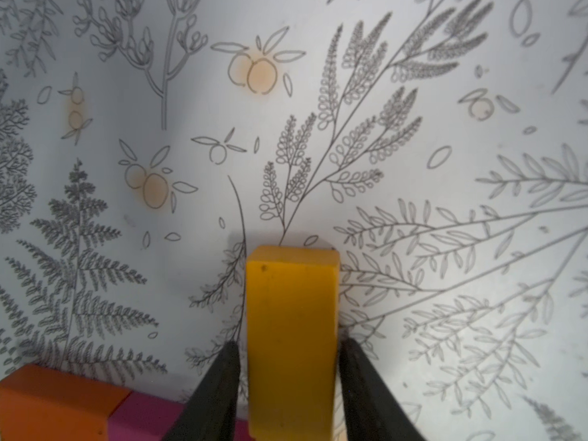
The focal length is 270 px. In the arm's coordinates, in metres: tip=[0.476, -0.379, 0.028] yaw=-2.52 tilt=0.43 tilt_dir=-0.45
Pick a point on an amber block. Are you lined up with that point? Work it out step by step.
Amber block: at (291, 335)
Going straight down, the gripper lands at: (287, 352)
Error right in the image ≈ 0.004 m
Error up in the image ≈ 0.012 m
Image right, in the arm's axes = (cos(yaw), sin(yaw)) = (cos(-2.52), sin(-2.52)) = (-0.813, -0.582)
Image up, in the arm's axes = (-sin(yaw), cos(yaw)) = (0.582, -0.813)
Move = error right × image right + error up × image up = 0.004 × (-0.813, -0.582) + 0.012 × (0.582, -0.813) = (0.004, -0.012) m
Target = tip + move = (0.476, -0.379) + (0.004, -0.012) = (0.480, -0.391) m
Distance to move = √(0.004² + (-0.012)²) = 0.013 m
Lined up (within 0.02 m)? 0.013 < 0.02, so yes
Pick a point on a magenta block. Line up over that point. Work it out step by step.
Magenta block: at (144, 415)
Going straight down, the gripper lands at: (287, 352)
Error right in the image ≈ -0.060 m
Error up in the image ≈ -0.033 m
Image right, in the arm's axes = (cos(yaw), sin(yaw)) = (cos(-2.52), sin(-2.52)) = (-0.813, -0.582)
Image up, in the arm's axes = (-sin(yaw), cos(yaw)) = (0.582, -0.813)
Move = error right × image right + error up × image up = -0.060 × (-0.813, -0.582) + (-0.033) × (0.582, -0.813) = (0.030, 0.062) m
Target = tip + move = (0.476, -0.379) + (0.030, 0.062) = (0.506, -0.317) m
Distance to move = √(0.030² + 0.062²) = 0.069 m
Lined up to begin with (within 0.02 m)? 0.069 ≥ 0.02, so no
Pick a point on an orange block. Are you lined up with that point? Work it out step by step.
Orange block: at (53, 401)
Going straight down, the gripper lands at: (287, 352)
Error right in the image ≈ -0.100 m
Error up in the image ≈ -0.030 m
Image right, in the arm's axes = (cos(yaw), sin(yaw)) = (cos(-2.52), sin(-2.52)) = (-0.813, -0.582)
Image up, in the arm's axes = (-sin(yaw), cos(yaw)) = (0.582, -0.813)
Move = error right × image right + error up × image up = -0.100 × (-0.813, -0.582) + (-0.030) × (0.582, -0.813) = (0.064, 0.083) m
Target = tip + move = (0.476, -0.379) + (0.064, 0.083) = (0.540, -0.296) m
Distance to move = √(0.064² + 0.083²) = 0.105 m
Lined up (within 0.02 m)? 0.105 ≥ 0.02, so no
